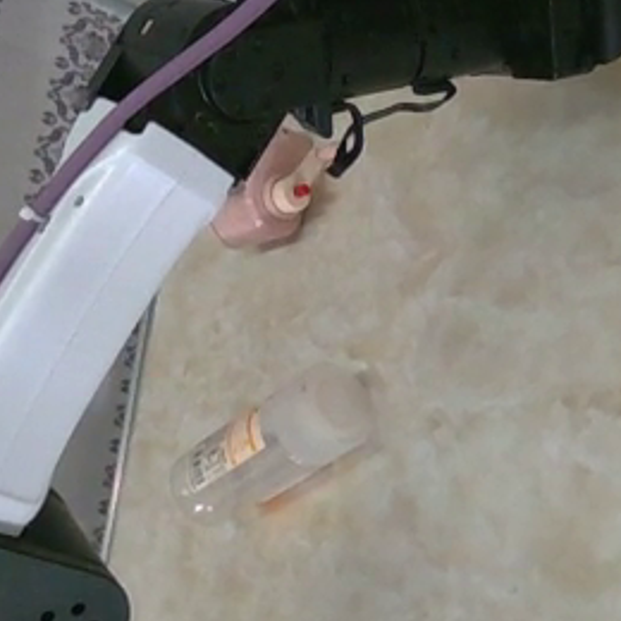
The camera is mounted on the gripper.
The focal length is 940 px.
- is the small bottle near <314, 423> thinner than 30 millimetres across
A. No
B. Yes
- A. No
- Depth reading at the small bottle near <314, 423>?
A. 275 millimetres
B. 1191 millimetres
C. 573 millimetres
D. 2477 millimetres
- C. 573 millimetres
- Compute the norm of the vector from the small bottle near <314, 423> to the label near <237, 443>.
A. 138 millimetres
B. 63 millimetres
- B. 63 millimetres
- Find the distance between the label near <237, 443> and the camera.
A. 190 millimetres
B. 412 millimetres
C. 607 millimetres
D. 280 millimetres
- C. 607 millimetres
